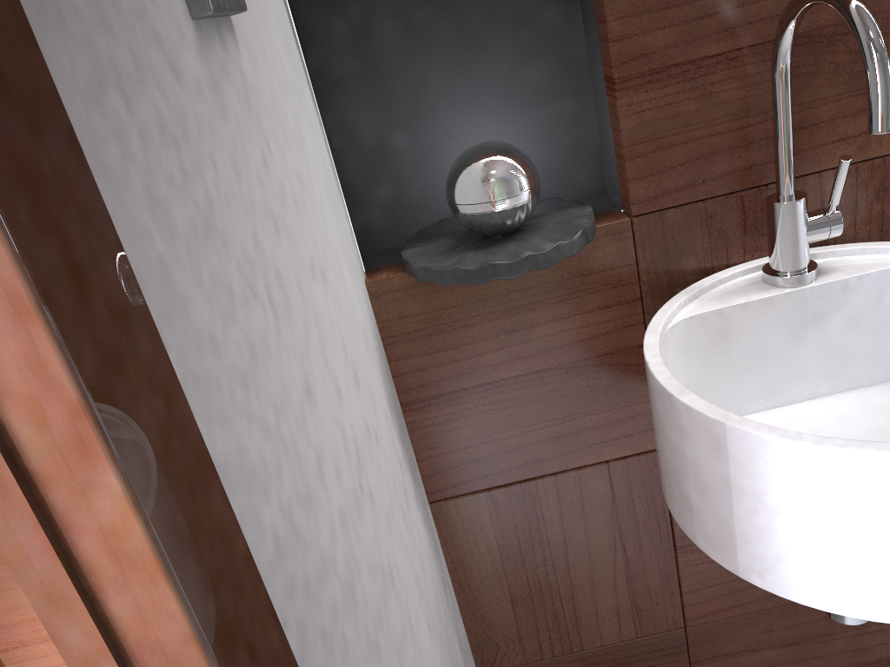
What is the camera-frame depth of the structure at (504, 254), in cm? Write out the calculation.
Opposite edges: (402, 262), (595, 226)
Actual span across the view ≈ 22.3 cm
Apparent span = √((595 − 402)² + (262 − 226)²) = 196 px
Focal length ≈ 770 px
Distance = focal length × actual span / apparent span = 770 × 22.3 / 196 = 87.6 cm
